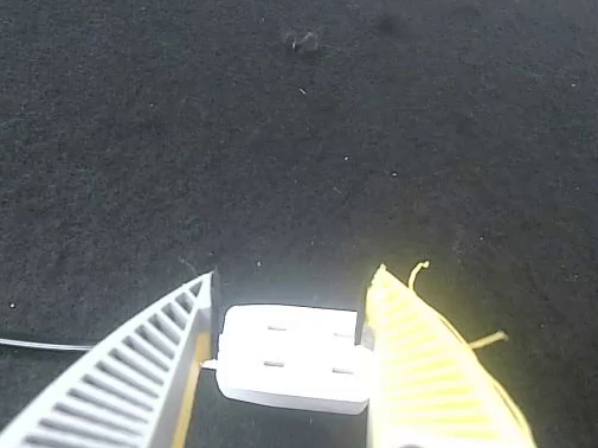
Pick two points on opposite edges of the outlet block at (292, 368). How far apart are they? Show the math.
Actual size: about 3.2 cm
Edge pixels: (289, 408), (298, 306)
Apparent size = sqrt((298 - 289)^2 + (408 - 306)^2) = 102 px
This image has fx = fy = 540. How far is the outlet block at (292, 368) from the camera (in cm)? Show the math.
Distance from the camera = focal length * actual size / apparent size = 540 * 3.2 / 102 = 16.9 cm
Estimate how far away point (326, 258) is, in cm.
21.7
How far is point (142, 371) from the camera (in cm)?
9.3
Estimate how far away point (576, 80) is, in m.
0.291
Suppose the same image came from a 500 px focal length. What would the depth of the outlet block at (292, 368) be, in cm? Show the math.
Distance from the camera = focal length * actual size / apparent size = 500 * 3.2 / 102 = 15.7 cm
